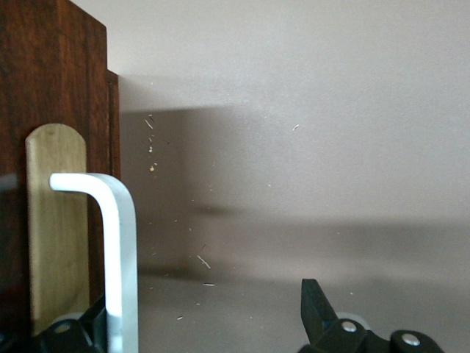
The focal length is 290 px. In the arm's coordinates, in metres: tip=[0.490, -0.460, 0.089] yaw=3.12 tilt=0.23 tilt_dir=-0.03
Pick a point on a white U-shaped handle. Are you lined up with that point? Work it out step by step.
White U-shaped handle: pixel (110, 193)
Where the gripper would land: (251, 237)
Error right in the image ≈ -0.027 m
Error up in the image ≈ 0.062 m
Image right, in the arm's axes = (cos(yaw), sin(yaw)) = (cos(3.12), sin(3.12)) = (-1.000, 0.022)
Image up, in the arm's axes = (-sin(yaw), cos(yaw)) = (-0.022, -1.000)
Move = error right × image right + error up × image up = -0.027 × (-1.000, 0.022) + 0.062 × (-0.022, -1.000) = (0.026, -0.063) m
Goal = tip + move = (0.490, -0.460) + (0.026, -0.063) = (0.516, -0.523) m
Length of the move = √(0.026² + (-0.063)²) = 0.068 m
Lined up (within 0.02 m)? 0.068 ≥ 0.02, so no
